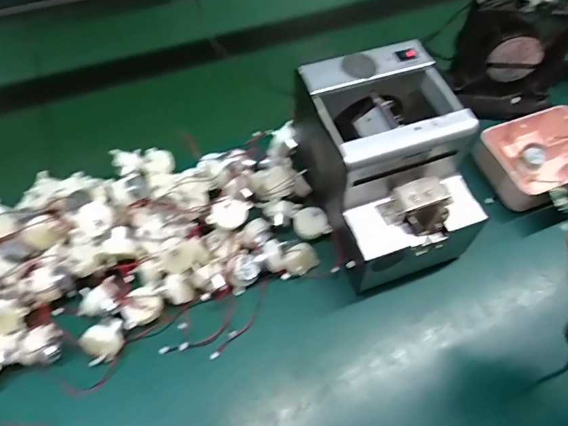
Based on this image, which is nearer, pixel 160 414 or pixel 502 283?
pixel 160 414

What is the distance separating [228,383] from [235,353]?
0.027m

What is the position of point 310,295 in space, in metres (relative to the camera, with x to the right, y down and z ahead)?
(0.028, 0.085, 0.448)

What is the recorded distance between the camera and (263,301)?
44.5cm

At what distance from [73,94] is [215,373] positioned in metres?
0.506

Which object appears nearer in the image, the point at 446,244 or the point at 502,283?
the point at 446,244

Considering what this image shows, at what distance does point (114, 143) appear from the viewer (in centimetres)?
72.4

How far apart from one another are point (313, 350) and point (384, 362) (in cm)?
6.9

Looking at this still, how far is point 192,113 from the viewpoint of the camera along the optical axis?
726mm

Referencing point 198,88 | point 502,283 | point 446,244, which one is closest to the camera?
point 446,244

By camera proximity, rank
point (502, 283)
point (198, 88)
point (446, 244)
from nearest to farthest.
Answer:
point (446, 244), point (502, 283), point (198, 88)

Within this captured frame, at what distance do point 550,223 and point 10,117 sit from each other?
739 mm

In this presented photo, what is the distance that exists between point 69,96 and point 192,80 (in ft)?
0.603

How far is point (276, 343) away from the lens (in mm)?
423

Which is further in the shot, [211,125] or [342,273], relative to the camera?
[211,125]

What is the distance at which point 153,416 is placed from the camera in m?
0.398

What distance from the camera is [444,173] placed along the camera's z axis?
413 millimetres

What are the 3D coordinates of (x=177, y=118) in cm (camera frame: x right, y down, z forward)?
(-16.9, -15.1, 72.8)

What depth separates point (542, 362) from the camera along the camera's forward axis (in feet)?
1.331

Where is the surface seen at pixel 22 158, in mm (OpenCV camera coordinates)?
(-382, -80, 689)

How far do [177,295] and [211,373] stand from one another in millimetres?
79

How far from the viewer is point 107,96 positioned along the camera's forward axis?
2.330 feet

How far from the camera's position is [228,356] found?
0.415 m
